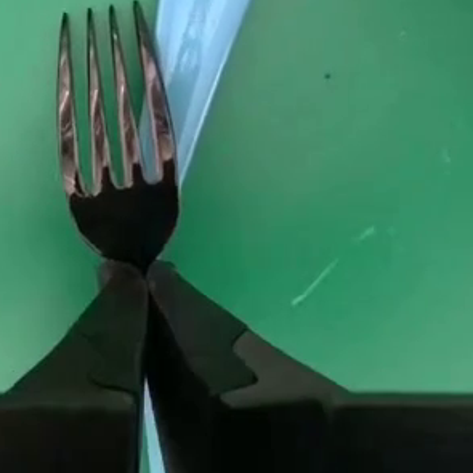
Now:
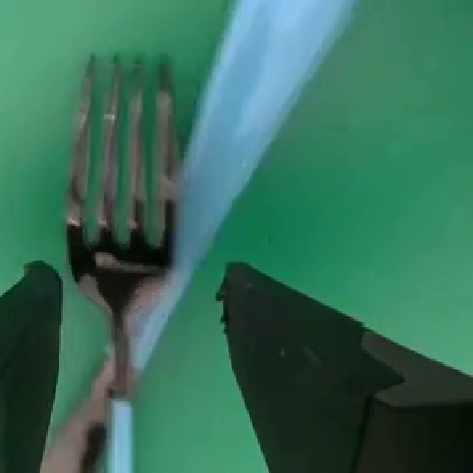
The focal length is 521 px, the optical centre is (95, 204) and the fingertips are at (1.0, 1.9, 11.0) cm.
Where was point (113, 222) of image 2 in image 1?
[110, 169]
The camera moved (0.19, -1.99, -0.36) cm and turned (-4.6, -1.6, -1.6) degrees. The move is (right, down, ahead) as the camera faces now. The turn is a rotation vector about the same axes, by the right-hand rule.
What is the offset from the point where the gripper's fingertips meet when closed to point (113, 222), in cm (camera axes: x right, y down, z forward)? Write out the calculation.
Same point in image 1: (110, 169)
Lens distortion: small
With the camera's turn undone = (110, 169) rotated by (4.6, 1.6, 1.6) degrees = (126, 127)
Parallax in y = 127 - 222 = -95 px
Pixels from centre = 127 - 204 = -77 px
Depth = (focal length · move down - pixels from centre · move ahead) / parallax = (521 · (-1.99) - (-77) · (-0.36)) / (-95) = (-1036.79 - 27.72) / (-95) = -1064.51 / (-95) = 11.2 cm
Right of the camera = (x - centre x) · depth / focal length = (113 - 95) · 11.2 / 521 = 0.4 cm
Down from the camera = (y - centre y) · depth / focal length = (222 - 204) · 11.2 / 521 = 0.4 cm
Offset = (right, down, depth) - fingertips = (0.4, 0.4, 11.2) - (1.0, 1.9, 11.0) = (-0.6, -1.5, 0.2) cm
Is that point where the fingertips would close? maybe
